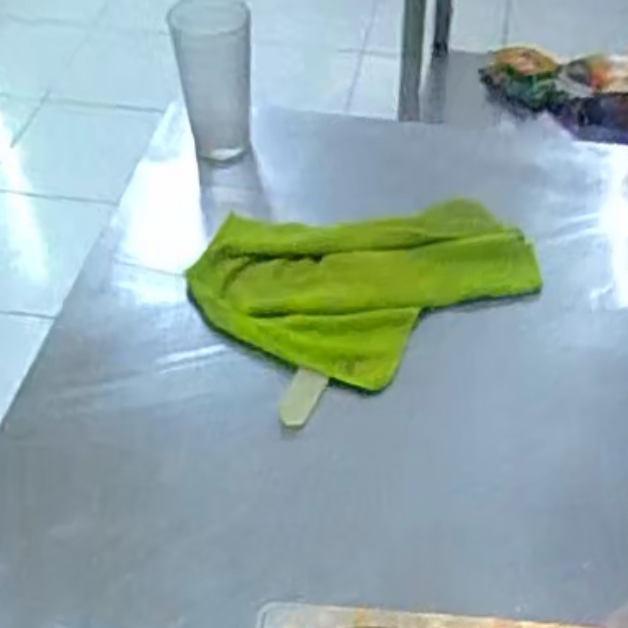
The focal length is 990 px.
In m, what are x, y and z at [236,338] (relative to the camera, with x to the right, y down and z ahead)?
(-0.072, 0.024, 0.941)

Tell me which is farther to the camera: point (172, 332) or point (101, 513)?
point (172, 332)

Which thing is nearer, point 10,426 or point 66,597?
point 66,597

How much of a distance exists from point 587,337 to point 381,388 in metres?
0.22

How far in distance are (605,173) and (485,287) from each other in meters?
0.24

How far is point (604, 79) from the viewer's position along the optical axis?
249.7 cm

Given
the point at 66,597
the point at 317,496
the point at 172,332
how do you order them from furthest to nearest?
1. the point at 172,332
2. the point at 317,496
3. the point at 66,597

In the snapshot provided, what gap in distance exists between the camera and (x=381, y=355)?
0.93 m

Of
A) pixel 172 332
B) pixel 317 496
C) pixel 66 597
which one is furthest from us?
pixel 172 332

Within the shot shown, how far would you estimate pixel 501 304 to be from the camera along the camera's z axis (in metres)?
0.98

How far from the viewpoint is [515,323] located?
97.8 centimetres

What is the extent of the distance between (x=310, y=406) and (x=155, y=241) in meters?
0.55

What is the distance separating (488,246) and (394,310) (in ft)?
0.43

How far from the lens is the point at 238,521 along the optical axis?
81.0cm

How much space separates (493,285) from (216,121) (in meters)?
0.43

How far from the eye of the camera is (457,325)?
3.150 feet

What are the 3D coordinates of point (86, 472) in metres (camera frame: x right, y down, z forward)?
(-0.187, 0.131, 0.827)

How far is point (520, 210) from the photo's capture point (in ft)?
3.48

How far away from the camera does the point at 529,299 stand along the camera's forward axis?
3.220 ft

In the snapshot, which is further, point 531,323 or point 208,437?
point 531,323

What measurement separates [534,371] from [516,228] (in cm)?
17.4

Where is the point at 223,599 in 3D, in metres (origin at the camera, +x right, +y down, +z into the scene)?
(-0.069, 0.218, 0.750)

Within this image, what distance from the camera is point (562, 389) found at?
0.93 meters
